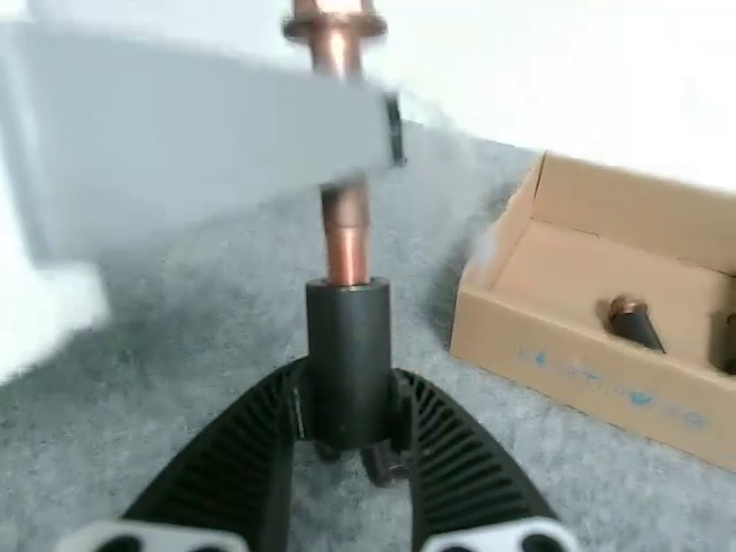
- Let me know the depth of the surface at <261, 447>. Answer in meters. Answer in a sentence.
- The estimated depth of the surface at <261, 447> from the camera is 0.089 meters.
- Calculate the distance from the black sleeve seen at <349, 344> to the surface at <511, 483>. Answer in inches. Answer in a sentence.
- The distance of the black sleeve seen at <349, 344> from the surface at <511, 483> is about 1.6 inches.
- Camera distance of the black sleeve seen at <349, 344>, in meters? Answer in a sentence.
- Looking through the camera, the black sleeve seen at <349, 344> is about 0.106 meters away.
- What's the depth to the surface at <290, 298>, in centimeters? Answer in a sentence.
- The distance between the lens and the surface at <290, 298> is 31.2 centimeters.
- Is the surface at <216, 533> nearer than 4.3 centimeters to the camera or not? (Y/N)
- N.
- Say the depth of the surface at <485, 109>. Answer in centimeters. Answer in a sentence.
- The camera sees the surface at <485, 109> at a depth of 45.5 centimeters.
